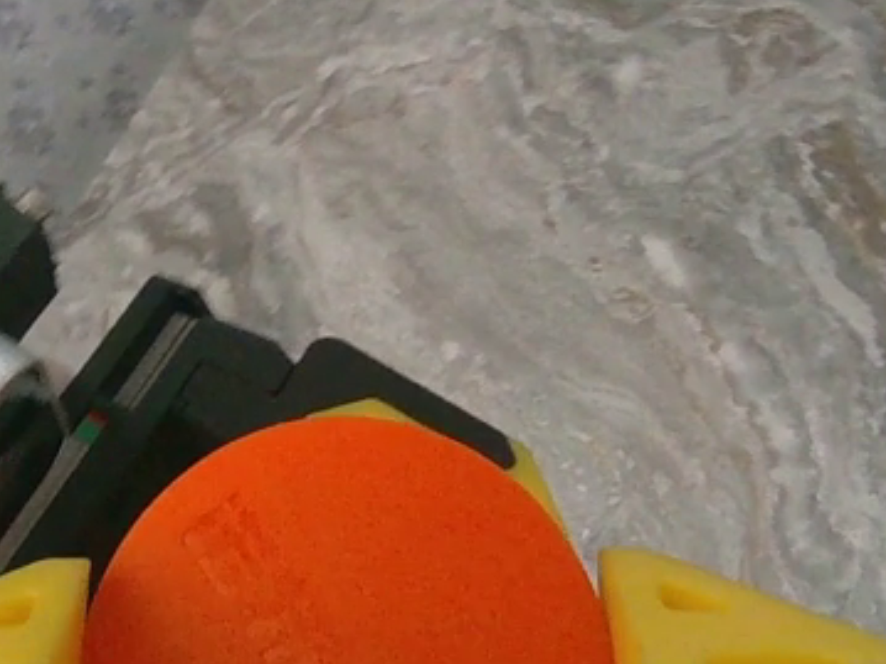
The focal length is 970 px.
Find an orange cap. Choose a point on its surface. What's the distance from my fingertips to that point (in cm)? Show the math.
Where the fingertips would meet: pixel (340, 610), depth ≈ 9.3 cm
Orange cap: pixel (351, 638), depth ≈ 8.4 cm
Forward = object depth − fingertip depth = 8.4 − 9.3 = -0.9 cm
Right of the fingertips ≈ 0.1 cm
Down from the fingertips ≈ -0.1 cm
Straight-line distance = √(forward² + right² + down²) = √((-0.9)² + 0.1² + (-0.1)²) = 0.9 cm
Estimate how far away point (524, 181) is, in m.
0.51
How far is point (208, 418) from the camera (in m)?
0.16
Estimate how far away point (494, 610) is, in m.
0.08
